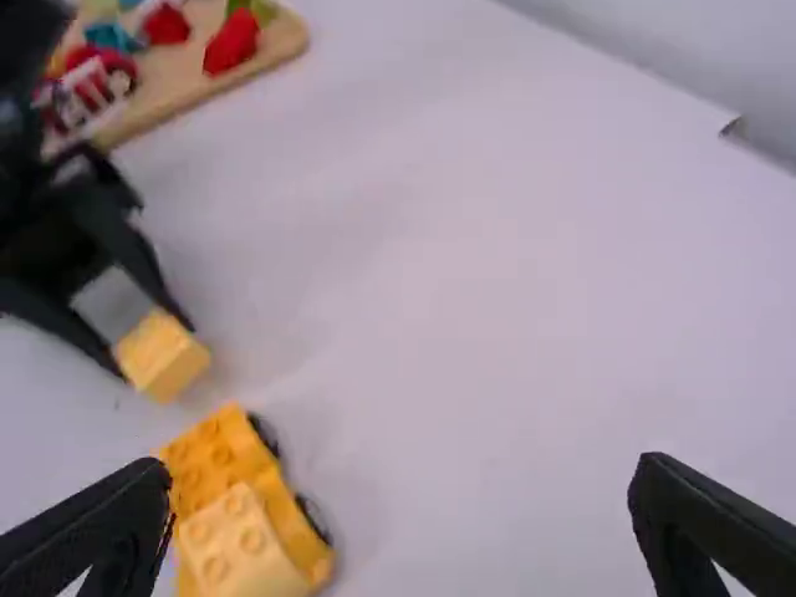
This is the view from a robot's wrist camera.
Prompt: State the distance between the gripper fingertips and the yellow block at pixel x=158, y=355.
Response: 17.1 centimetres

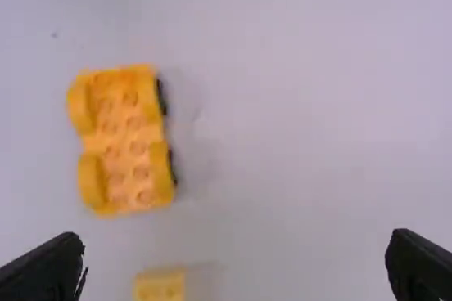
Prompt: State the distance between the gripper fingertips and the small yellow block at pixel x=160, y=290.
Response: 12.3 centimetres

